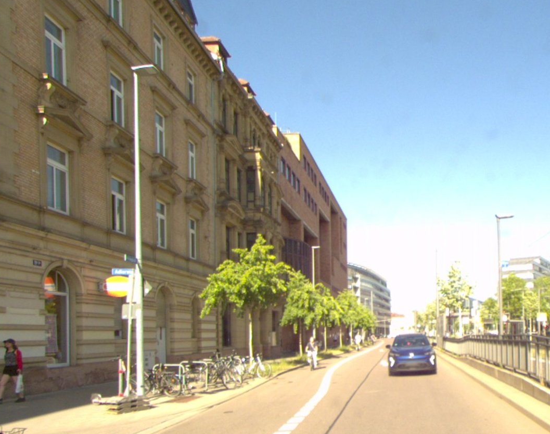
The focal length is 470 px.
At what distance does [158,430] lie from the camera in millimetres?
9169

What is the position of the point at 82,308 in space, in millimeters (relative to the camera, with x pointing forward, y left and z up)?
(16973, 5872, -3048)

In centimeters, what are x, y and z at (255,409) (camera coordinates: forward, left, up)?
(1112, 50, -453)

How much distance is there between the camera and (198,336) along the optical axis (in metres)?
24.8

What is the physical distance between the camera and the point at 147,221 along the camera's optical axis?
21437 millimetres

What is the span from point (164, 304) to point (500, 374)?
1539cm

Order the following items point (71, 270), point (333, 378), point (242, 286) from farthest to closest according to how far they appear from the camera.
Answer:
point (242, 286), point (333, 378), point (71, 270)

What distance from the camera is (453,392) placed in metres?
11.4

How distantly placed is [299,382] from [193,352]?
8057 millimetres

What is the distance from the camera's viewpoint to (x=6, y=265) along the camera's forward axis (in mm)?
14586

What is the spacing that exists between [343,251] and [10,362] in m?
63.1

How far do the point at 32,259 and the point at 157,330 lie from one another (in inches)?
262

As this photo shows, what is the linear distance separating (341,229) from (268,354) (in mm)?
42256

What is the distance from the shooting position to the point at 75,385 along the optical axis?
1584cm

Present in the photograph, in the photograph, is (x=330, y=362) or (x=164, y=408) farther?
(x=330, y=362)

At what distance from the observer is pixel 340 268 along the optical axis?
231 feet

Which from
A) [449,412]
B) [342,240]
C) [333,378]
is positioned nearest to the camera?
[449,412]

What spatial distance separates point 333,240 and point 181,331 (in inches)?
2052

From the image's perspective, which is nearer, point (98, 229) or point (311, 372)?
point (98, 229)

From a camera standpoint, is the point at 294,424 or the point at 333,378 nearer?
the point at 294,424

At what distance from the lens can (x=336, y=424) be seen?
27.4ft

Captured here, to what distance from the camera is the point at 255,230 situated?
31.7 meters

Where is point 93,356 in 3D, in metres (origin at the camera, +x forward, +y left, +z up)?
(17.05, 5.77, -4.66)
